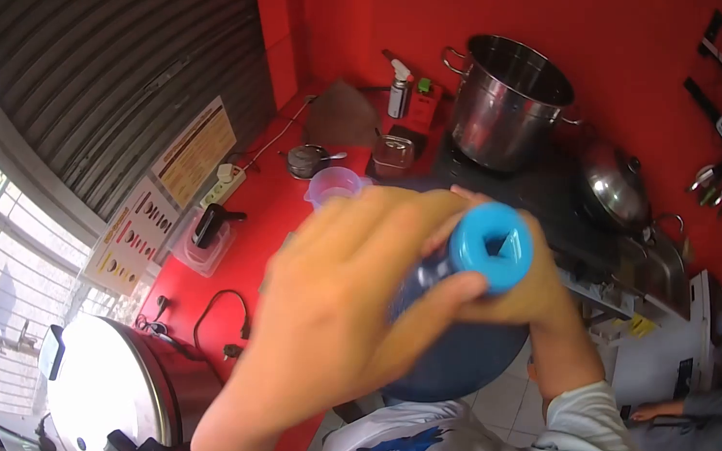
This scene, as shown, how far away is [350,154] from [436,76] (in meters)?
0.44

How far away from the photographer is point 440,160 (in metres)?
0.86

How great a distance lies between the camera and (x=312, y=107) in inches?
43.95

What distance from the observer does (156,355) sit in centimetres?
40.1

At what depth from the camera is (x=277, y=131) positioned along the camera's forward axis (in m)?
1.05

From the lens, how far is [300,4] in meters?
0.91

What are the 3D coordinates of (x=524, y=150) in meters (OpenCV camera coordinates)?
(0.457, -0.211, 0.726)

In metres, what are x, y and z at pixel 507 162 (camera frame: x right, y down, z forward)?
(0.426, -0.185, 0.778)

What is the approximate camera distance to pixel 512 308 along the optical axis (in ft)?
0.66

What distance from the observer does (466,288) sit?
131 mm

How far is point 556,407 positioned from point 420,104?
100.4 centimetres

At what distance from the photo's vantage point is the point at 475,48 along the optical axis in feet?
2.04

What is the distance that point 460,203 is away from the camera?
0.14m

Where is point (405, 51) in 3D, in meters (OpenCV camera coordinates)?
(0.164, -0.631, 0.943)
